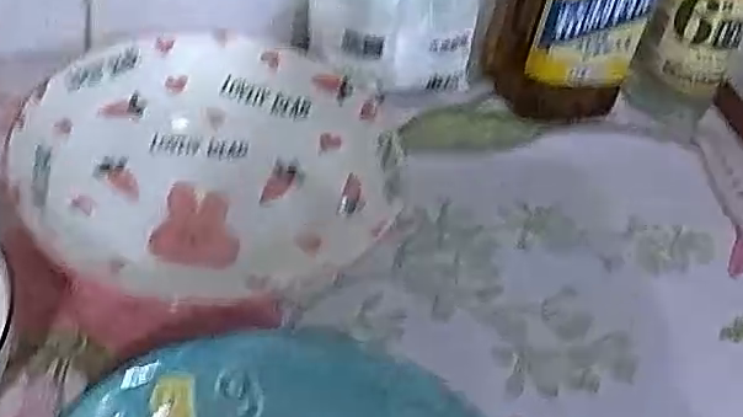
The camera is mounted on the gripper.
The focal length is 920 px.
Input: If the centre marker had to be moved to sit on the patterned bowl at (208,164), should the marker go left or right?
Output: left
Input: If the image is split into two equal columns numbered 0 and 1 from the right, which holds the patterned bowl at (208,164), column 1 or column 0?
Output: column 1
